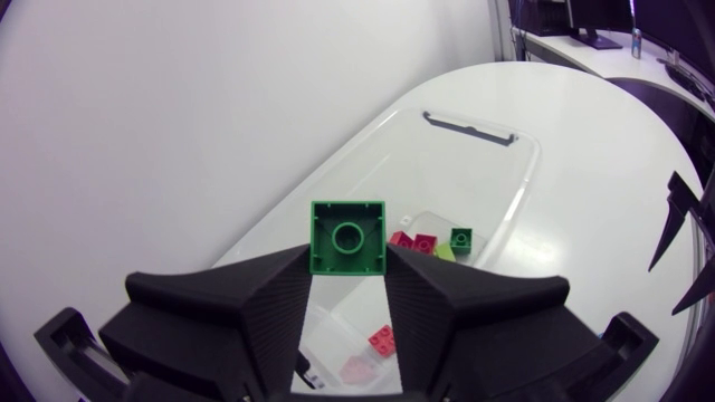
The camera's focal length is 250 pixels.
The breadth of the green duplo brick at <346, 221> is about 0.03 m.
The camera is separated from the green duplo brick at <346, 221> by 0.11 m.
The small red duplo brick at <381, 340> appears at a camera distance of 0.26 m.
